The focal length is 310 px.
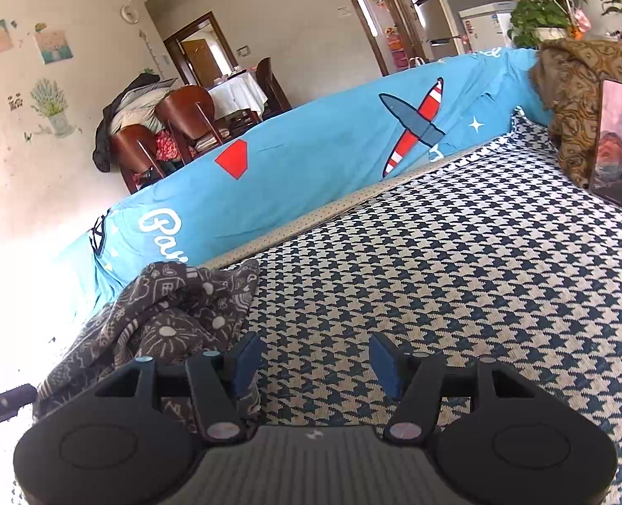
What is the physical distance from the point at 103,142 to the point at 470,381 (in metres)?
2.053

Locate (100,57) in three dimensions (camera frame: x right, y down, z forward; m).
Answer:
(-1.673, -1.591, 1.669)

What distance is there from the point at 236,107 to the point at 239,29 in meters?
2.556

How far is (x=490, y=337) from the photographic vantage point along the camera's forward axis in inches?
8.92

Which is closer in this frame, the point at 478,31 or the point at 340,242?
the point at 340,242

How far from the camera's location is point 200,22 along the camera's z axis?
3211 millimetres

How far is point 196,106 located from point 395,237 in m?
1.603

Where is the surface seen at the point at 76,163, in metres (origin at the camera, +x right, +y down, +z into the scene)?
(-1.443, -0.569, 1.452)

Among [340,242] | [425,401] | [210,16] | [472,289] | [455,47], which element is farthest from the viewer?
[210,16]

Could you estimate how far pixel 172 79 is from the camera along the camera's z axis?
155.9 centimetres

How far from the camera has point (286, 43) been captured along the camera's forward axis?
3373mm

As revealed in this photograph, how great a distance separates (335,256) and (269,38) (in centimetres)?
411.7

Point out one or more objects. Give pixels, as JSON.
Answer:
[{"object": "brown patterned cushion", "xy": [589, 99]}, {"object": "phone", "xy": [618, 145]}]

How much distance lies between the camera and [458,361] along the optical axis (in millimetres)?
225

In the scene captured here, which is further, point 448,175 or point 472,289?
point 448,175

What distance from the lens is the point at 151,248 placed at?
20.78 inches

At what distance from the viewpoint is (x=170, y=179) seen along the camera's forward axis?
0.514 meters

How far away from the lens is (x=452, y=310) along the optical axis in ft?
0.874
